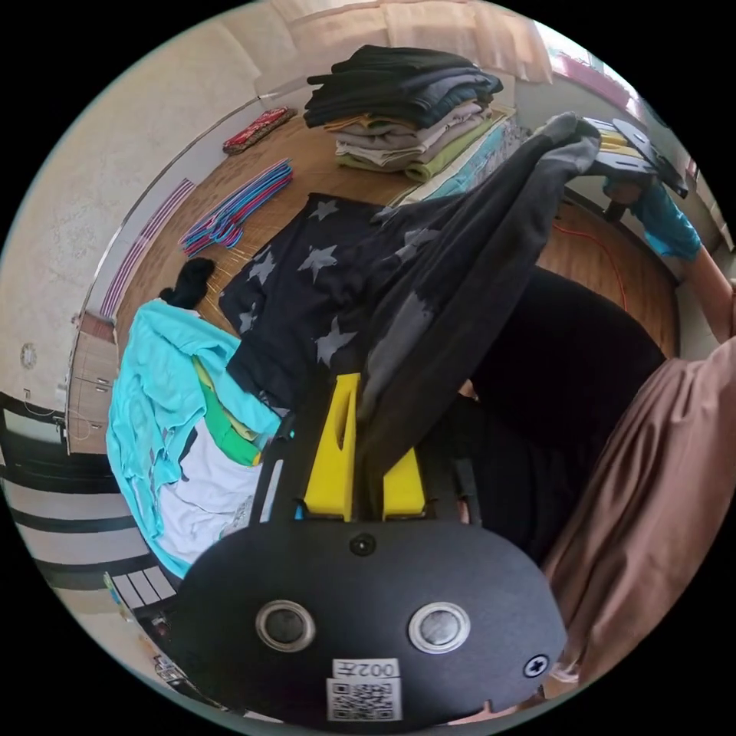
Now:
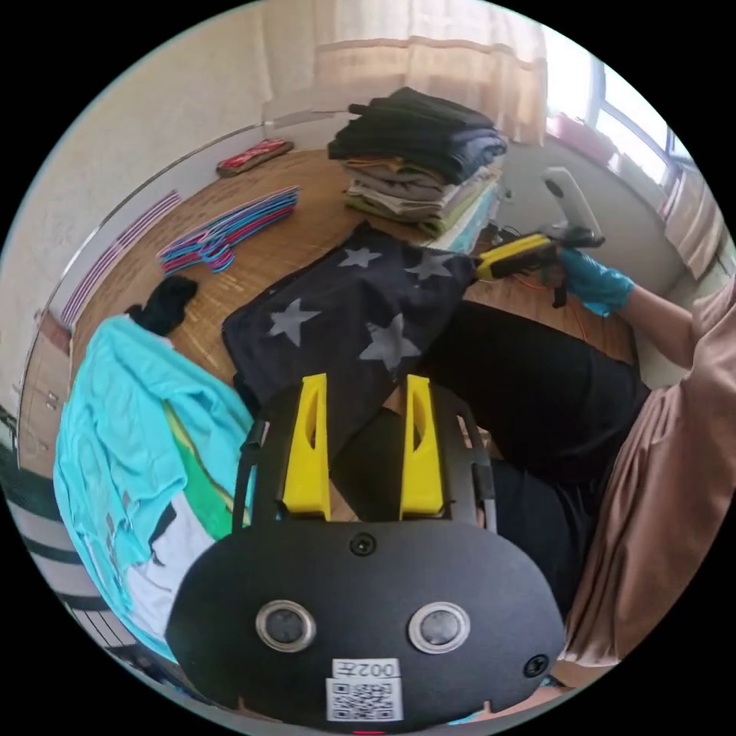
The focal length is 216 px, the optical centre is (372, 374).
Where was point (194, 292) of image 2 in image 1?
[212, 269]
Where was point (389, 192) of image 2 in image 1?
[371, 147]
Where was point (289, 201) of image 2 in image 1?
[283, 172]
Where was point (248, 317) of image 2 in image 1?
[249, 283]
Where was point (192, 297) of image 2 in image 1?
[211, 273]
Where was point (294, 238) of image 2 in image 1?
[290, 206]
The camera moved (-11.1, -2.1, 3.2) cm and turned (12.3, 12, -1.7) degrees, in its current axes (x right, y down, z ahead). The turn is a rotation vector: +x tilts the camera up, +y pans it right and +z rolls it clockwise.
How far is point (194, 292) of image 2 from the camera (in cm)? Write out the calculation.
Match in image 1: (212, 269)
Lens distortion: too large to triangulate
Depth by eye ≈ 37.5 cm
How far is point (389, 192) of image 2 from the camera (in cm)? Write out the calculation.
Match in image 1: (371, 147)
Lens distortion: too large to triangulate
Depth by eye ≈ 40.6 cm
